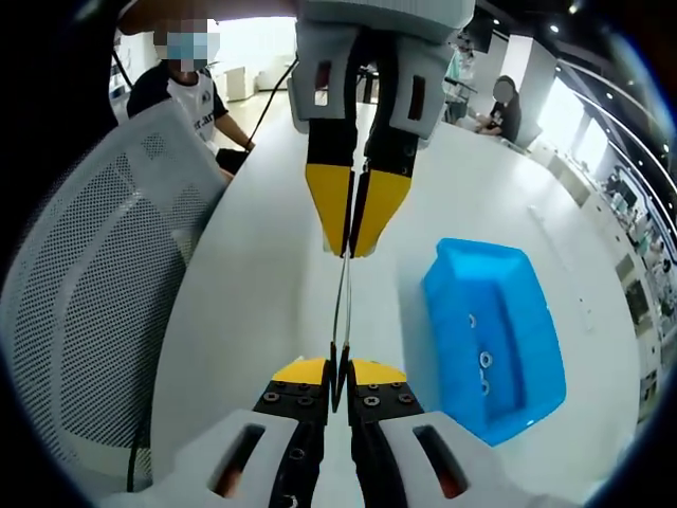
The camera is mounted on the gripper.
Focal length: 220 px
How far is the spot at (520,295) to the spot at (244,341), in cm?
26.7 centimetres
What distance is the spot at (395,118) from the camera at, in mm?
87 millimetres
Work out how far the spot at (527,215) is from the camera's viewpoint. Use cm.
33.1 centimetres
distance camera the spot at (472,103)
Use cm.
206.7 centimetres
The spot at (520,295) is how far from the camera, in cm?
17.7 centimetres
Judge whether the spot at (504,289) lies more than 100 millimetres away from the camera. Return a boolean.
True
